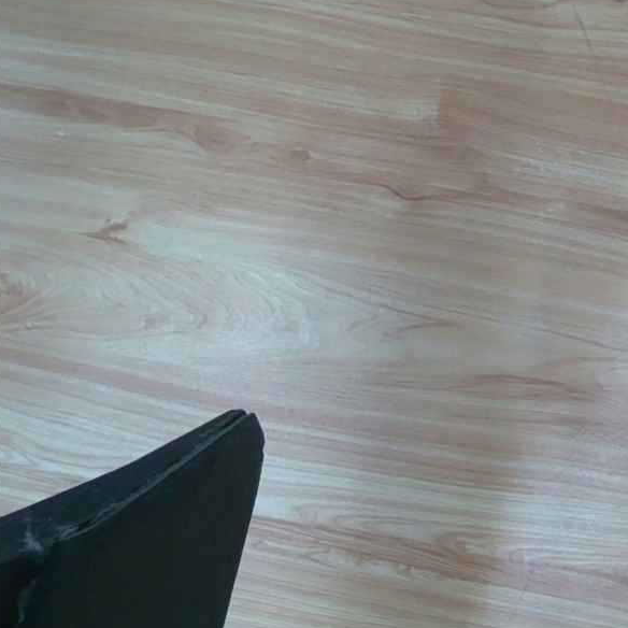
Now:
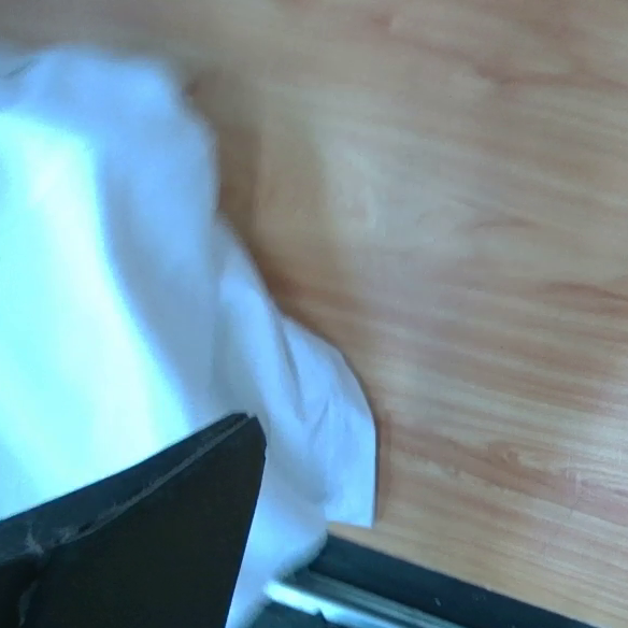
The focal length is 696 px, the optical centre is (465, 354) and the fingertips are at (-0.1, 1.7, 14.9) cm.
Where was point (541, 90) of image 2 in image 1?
[451, 205]
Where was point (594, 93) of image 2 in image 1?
[497, 203]
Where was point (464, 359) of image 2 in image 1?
[403, 456]
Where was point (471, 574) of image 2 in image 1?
out of view
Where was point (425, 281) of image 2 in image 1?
[359, 385]
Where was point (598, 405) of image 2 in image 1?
[535, 486]
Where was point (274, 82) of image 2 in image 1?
[203, 215]
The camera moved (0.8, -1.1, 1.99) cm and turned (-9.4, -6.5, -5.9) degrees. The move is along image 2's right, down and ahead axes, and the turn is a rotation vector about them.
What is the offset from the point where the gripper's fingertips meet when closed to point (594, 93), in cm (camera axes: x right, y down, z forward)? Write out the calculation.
Match in image 1: (497, 203)
Lens distortion: small
With the camera's turn undone = (497, 203) rotated by (9.4, 6.5, 5.9) degrees = (603, 84)
Disparity in x = 603 - 594 = 9 px, too small to triangulate
Depth by eye ≈ 31.7 cm
Right of the camera = (x - centre x) · depth / focal length = (594 - 465) · 31.7 / 696 = 5.9 cm
Down from the camera = (y - centre y) · depth / focal length = (93 - 354) · 31.7 / 696 = -11.9 cm
From the fingertips = (right, down, depth) - fingertips = (5.9, -11.9, 31.7) - (-0.1, 1.7, 14.9) = (6.0, -13.6, 16.8) cm
Between the fingers? no
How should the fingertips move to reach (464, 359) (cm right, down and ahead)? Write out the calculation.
Match in image 1: (403, 456)
Lens distortion: small
With the camera's turn undone = (403, 456) rotated by (9.4, 6.5, 5.9) degrees = (478, 338)
Disparity in y = 338 - 359 = -21 px
Pixels from centre = 338 - 354 = -16 px
Depth = (focal length · move down - pixels from centre · move ahead) / disparity = (696 · (-1.1) - (-16) · 1.99) / (-21) = (-765.6 - (-31.84)) / (-21) = -733.76 / (-21) = 34.9 cm
Right of the camera = (x - centre x) · depth / focal length = (464 - 465) · 34.9 / 696 = -0.1 cm
Down from the camera = (y - centre y) · depth / focal length = (359 - 354) · 34.9 / 696 = 0.3 cm
From the fingertips = (right, down, depth) - fingertips = (-0.1, 0.3, 34.9) - (-0.1, 1.7, 14.9) = (0.0, -1.4, 20.0) cm
Between the fingers? no
